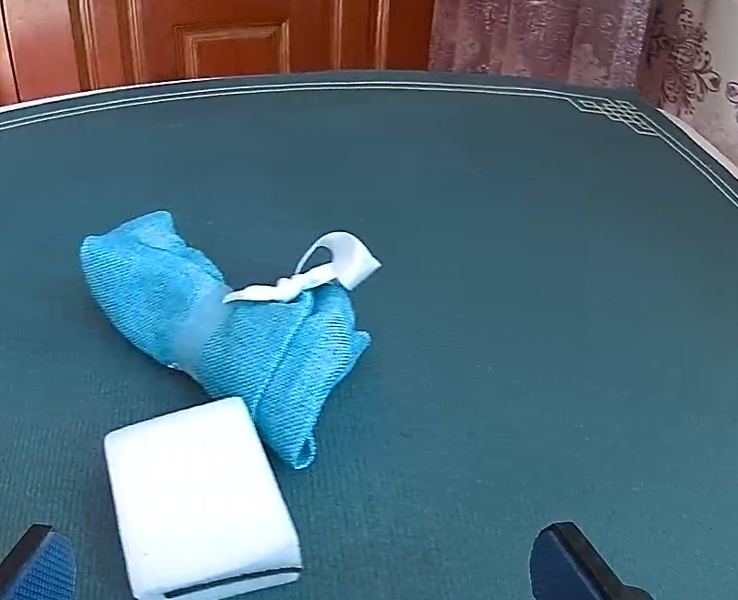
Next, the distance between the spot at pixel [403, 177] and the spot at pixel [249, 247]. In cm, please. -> 10.9
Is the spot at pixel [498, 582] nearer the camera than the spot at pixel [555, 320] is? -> yep
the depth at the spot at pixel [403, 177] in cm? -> 32.1
